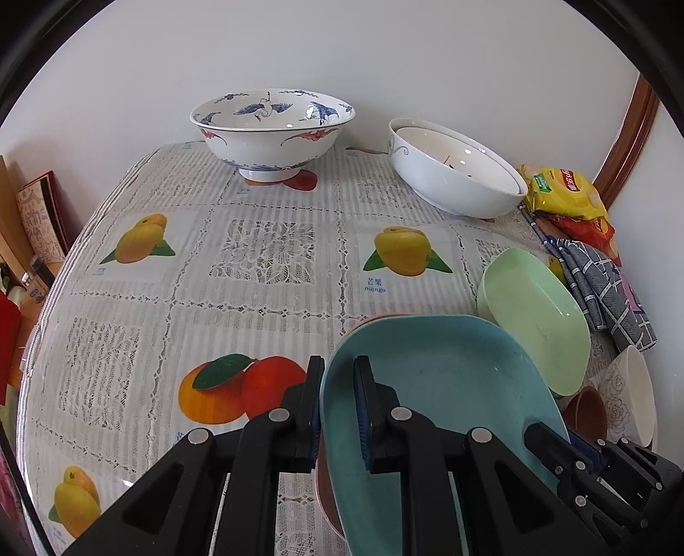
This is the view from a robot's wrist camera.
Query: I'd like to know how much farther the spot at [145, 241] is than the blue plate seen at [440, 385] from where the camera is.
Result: ~50 millimetres
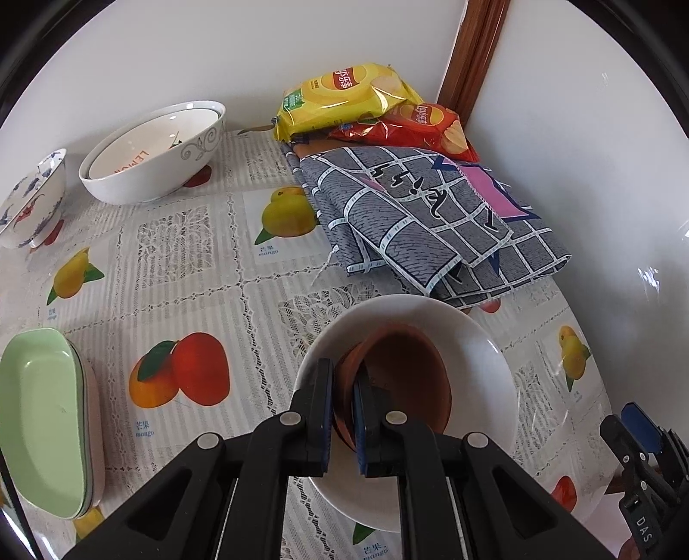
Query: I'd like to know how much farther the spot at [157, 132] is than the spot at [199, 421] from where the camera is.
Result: ~111 millimetres
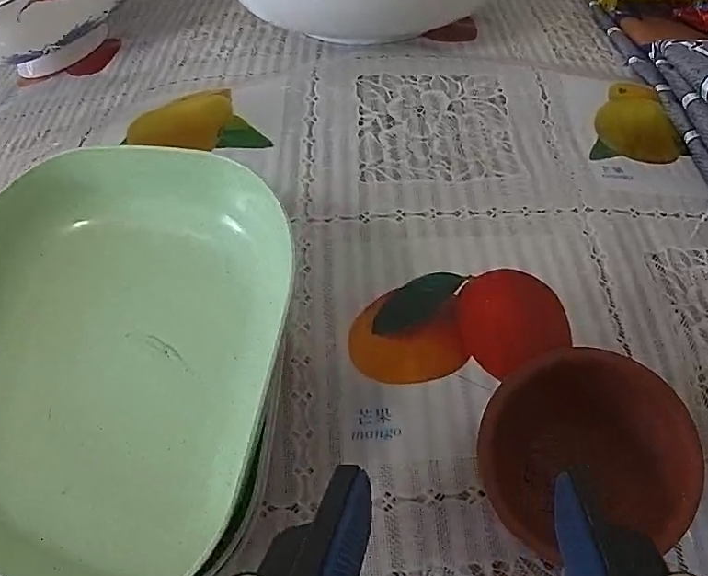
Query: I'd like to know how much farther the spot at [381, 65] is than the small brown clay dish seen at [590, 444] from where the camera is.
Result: ~137 millimetres
